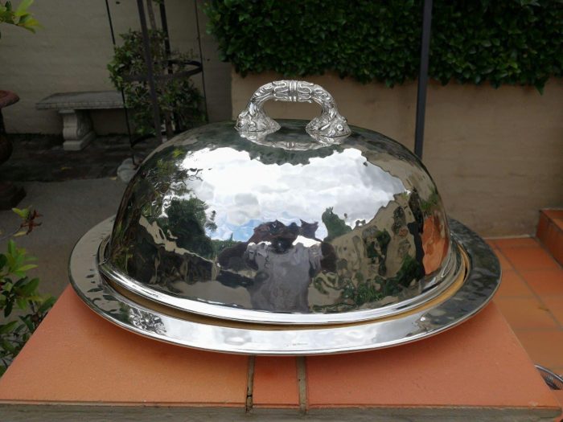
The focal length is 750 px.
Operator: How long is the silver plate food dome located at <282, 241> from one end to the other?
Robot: In real life, the silver plate food dome located at <282, 241> is about 19.7 inches long.
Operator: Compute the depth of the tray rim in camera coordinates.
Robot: Looking through the camera, the tray rim is about 34.0 inches away.
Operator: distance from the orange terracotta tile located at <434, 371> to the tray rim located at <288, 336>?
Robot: In the real scene, the orange terracotta tile located at <434, 371> and the tray rim located at <288, 336> are separated by 7.5 inches, point to point.
